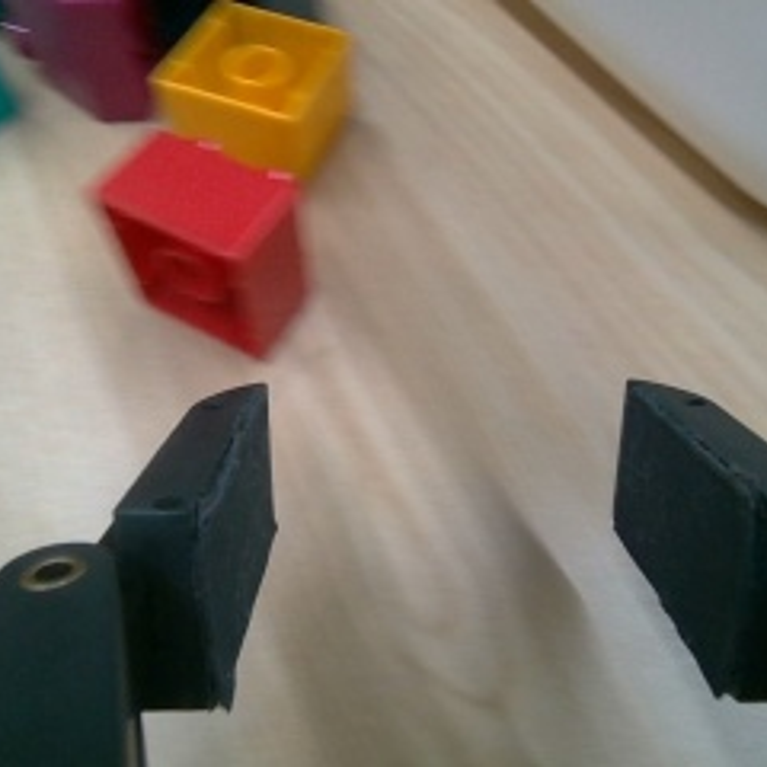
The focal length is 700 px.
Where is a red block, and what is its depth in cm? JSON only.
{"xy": [199, 212], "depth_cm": 12.1}
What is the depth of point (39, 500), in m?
0.124
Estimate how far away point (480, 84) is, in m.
0.182
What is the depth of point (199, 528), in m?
0.065
